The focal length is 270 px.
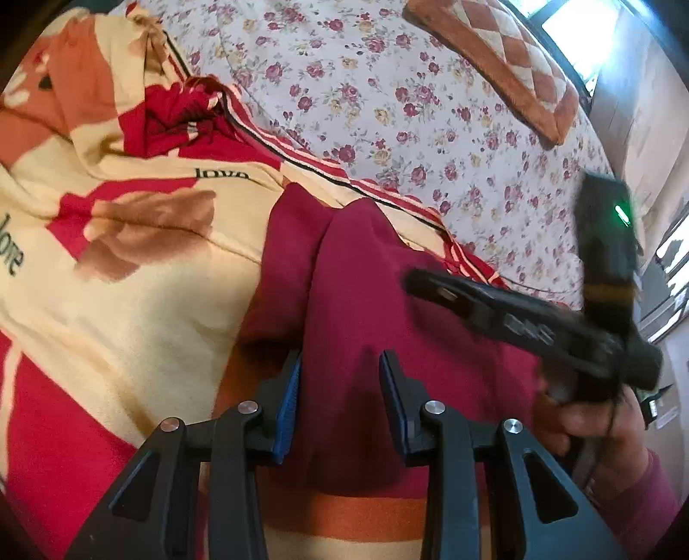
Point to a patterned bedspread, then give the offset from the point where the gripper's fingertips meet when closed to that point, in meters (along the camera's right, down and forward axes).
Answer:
(150,301), offset (-0.100, -0.028, -0.021)

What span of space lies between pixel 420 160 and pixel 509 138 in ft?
0.660

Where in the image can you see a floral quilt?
(409, 107)

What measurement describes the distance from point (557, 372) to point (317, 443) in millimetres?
139

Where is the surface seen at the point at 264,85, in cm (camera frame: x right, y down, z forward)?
(-10.7, -27.1, 26.6)

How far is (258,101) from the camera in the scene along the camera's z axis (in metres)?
0.272

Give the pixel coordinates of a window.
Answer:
(603,38)

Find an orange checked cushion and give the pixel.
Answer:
(508, 64)

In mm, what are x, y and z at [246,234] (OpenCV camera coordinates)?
(-71, -39, 180)

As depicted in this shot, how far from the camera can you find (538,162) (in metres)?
0.381

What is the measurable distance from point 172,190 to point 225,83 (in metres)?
0.208

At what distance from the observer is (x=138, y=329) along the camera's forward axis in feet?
0.319

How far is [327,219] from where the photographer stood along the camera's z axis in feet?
0.588

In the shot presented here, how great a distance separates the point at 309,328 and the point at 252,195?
5.99 inches

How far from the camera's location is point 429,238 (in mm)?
378

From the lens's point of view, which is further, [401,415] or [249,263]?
[249,263]

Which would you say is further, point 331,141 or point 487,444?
point 331,141

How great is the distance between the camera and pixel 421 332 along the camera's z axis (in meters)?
0.151

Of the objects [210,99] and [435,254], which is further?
[435,254]

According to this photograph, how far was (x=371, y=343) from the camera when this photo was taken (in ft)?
0.436

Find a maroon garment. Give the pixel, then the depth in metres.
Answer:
(387, 310), 0.147 metres

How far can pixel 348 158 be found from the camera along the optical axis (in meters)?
0.330
